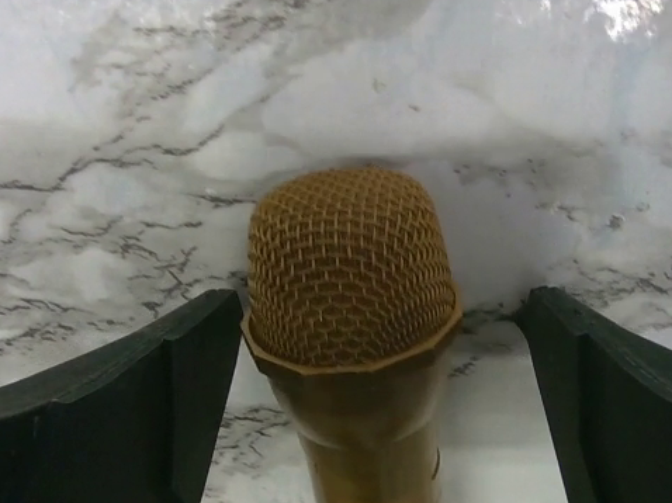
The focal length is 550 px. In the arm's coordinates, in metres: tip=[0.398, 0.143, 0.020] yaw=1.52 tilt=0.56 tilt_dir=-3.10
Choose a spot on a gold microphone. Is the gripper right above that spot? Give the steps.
Gold microphone: at (353, 318)
Going straight down, the gripper lands at: (383, 302)
Gap right in the picture ≈ -0.004 m
Gap up in the picture ≈ 0.011 m, ignoring height (the point only appears below the landing spot because of the viewpoint)
Picture right, in the arm's axes = (cos(yaw), sin(yaw)) = (cos(1.52), sin(1.52)) = (0.051, 0.999)
Picture up, in the arm's axes = (-sin(yaw), cos(yaw)) = (-0.999, 0.051)
Move = gap right · picture right + gap up · picture up = -0.004 · (0.051, 0.999) + 0.011 · (-0.999, 0.051) = (-0.011, -0.003) m
Target = tip + move = (0.398, 0.143) + (-0.011, -0.003) = (0.387, 0.140) m
Length of the move = √((-0.011)² + (-0.003)²) = 0.011 m
Lined up (within 0.02 m)? 0.011 < 0.02, so yes
